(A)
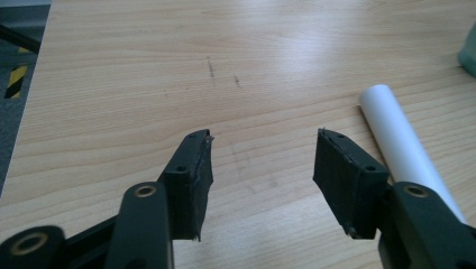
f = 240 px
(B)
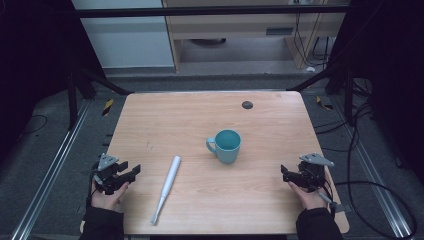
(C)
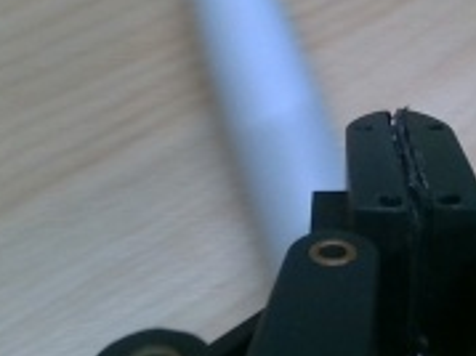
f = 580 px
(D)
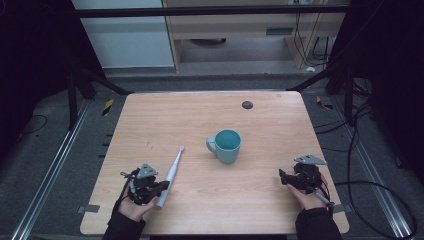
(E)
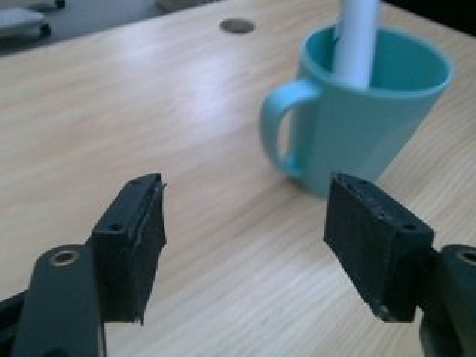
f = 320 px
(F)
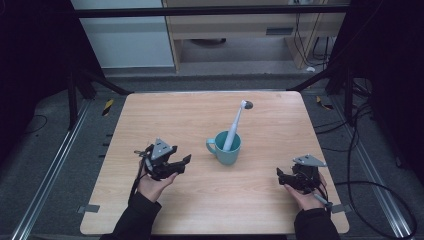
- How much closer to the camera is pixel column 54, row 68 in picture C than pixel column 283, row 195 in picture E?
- 9.2 cm.
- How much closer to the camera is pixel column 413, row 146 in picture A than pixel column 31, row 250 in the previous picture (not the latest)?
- 3.5 cm.
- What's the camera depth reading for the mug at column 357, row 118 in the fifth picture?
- 20.2 cm.
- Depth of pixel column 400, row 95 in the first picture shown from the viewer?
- 22.9 cm.
